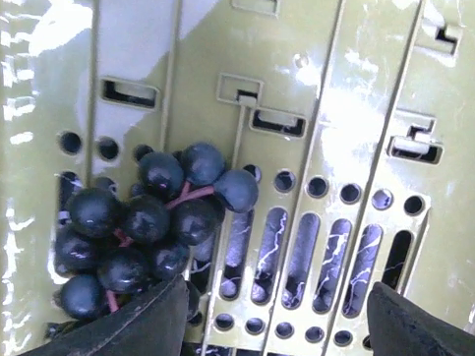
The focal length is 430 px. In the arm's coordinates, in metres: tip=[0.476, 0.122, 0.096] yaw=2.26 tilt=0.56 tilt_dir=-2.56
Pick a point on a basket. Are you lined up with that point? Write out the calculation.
Basket: at (463, 132)
Spot straight below the gripper: (269, 237)
Offset right in the image ≈ 0.088 m
Offset up in the image ≈ 0.050 m
Image right, in the arm's axes = (cos(yaw), sin(yaw)) = (cos(2.26), sin(2.26)) = (-0.636, 0.772)
Image up, in the arm's axes = (-sin(yaw), cos(yaw)) = (-0.772, -0.636)
Move = offset right × image right + offset up × image up = 0.088 × (-0.636, 0.772) + 0.050 × (-0.772, -0.636) = (-0.095, 0.036) m
Target = tip + move = (0.476, 0.122) + (-0.095, 0.036) = (0.381, 0.158) m
Distance to move = √((-0.095)² + 0.036²) = 0.102 m
Lined up (within 0.02 m)? 0.102 ≥ 0.02, so no
